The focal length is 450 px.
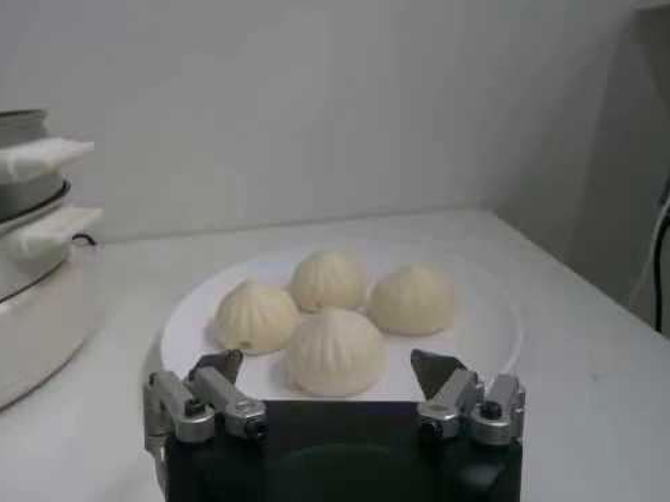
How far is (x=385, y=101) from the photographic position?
64.2cm

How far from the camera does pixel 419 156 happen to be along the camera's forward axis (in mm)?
677

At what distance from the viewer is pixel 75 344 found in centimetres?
38.3

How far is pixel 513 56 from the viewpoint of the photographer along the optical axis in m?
0.632

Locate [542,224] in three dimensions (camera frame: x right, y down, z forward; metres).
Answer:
(0.333, -0.043, 0.742)

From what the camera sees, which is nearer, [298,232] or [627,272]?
[298,232]

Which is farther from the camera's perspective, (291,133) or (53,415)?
(291,133)

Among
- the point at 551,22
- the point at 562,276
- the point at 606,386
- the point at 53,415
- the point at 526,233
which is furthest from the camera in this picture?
the point at 526,233

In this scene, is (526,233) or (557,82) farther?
(526,233)

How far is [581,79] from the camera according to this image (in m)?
0.653

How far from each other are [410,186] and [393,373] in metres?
0.385

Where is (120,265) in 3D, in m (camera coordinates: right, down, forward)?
(-0.280, 0.019, 0.565)

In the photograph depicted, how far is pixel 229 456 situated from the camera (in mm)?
134

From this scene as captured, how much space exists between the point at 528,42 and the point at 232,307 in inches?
21.34

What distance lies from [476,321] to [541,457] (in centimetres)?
13.5

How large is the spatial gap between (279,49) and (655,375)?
0.552m

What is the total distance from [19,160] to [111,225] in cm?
40.3

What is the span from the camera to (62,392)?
13.62 inches

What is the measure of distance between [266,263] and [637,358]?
1.223ft

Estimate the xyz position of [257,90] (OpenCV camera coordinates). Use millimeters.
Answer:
(-110, -225, 620)

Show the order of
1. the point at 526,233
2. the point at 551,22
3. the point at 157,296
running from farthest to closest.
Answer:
the point at 526,233, the point at 551,22, the point at 157,296

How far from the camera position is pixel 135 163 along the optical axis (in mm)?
646

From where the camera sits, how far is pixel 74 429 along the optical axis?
0.313m
